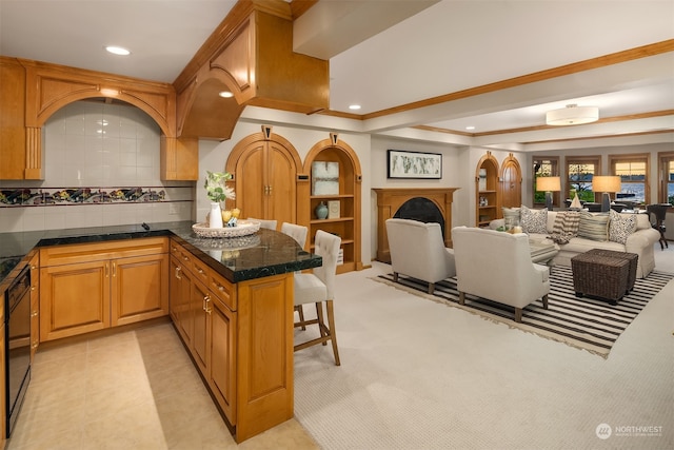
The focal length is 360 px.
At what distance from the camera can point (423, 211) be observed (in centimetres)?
714

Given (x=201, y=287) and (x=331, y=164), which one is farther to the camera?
(x=331, y=164)

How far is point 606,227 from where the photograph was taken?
5715mm

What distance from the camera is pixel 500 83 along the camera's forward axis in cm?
388

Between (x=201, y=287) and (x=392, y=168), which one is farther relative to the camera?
(x=392, y=168)

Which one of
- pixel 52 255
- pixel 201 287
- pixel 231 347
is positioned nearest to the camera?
pixel 231 347

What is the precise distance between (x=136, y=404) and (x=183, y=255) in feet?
3.48

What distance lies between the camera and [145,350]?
118 inches

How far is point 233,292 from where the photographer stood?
6.21 ft

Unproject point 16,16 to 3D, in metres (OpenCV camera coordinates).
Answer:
(-2.00, -1.30, 2.26)

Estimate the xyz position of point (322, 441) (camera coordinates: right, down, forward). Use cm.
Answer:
(-8, 117, 196)

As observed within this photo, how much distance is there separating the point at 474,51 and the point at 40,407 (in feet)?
13.1

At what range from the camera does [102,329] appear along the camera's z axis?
3.21m

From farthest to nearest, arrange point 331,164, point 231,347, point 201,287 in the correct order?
1. point 331,164
2. point 201,287
3. point 231,347

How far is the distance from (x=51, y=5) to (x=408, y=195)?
557cm

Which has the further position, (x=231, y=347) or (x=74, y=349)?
(x=74, y=349)

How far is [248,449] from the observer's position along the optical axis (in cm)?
190

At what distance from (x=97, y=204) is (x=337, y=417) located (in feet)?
10.7

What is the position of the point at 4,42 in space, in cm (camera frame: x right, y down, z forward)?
(-243, -133, 264)

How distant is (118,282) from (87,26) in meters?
2.04

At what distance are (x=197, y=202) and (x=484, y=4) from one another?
3.34 metres

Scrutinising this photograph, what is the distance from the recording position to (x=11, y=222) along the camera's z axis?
131 inches

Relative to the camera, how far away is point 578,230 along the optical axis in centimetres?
604
